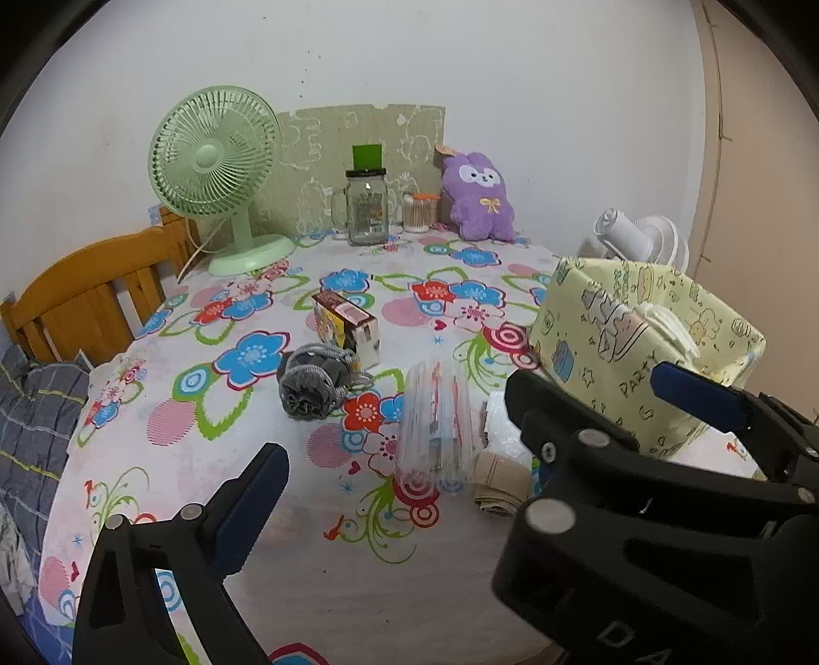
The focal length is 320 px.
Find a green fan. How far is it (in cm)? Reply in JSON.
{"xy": [214, 151], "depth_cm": 29.5}
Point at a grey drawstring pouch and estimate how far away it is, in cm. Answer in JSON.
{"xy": [320, 375], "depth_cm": 20.8}
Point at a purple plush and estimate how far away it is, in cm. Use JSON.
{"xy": [476, 187], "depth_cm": 53.6}
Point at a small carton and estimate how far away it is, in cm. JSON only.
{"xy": [342, 324], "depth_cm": 24.5}
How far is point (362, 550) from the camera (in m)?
0.147
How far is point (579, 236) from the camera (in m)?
0.775
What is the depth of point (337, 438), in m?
0.209
